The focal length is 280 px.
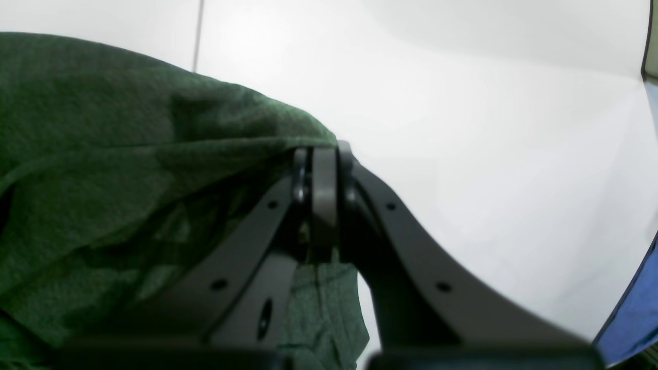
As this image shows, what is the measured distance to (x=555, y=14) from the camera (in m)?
0.188

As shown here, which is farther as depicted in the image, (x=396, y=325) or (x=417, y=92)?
(x=417, y=92)

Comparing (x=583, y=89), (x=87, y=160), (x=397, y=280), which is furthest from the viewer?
(x=583, y=89)

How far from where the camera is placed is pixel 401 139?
0.595 ft

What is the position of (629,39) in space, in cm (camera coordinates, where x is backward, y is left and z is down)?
(-21.6, -23.6, -11.5)

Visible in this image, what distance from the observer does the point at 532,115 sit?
0.686 feet

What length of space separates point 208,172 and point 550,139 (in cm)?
25.1

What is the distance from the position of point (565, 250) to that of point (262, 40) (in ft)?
1.083

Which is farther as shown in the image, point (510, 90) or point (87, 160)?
point (510, 90)

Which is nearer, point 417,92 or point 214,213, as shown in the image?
point 214,213

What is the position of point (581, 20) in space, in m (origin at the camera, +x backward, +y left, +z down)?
(-0.196, -0.179, -0.117)

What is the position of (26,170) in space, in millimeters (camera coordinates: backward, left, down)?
(-106, 116, -6)

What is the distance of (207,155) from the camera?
0.118 metres

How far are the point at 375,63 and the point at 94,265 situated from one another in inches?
6.65

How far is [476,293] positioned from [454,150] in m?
0.161

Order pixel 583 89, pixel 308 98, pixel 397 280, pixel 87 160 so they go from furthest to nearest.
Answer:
pixel 583 89
pixel 308 98
pixel 87 160
pixel 397 280

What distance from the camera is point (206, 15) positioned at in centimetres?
12.9

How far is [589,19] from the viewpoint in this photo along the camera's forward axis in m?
0.198

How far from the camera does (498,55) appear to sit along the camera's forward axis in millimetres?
184

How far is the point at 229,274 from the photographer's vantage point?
6.0 centimetres

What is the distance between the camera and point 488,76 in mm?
187

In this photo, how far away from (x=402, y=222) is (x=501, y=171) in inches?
7.18

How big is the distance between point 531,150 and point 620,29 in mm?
112
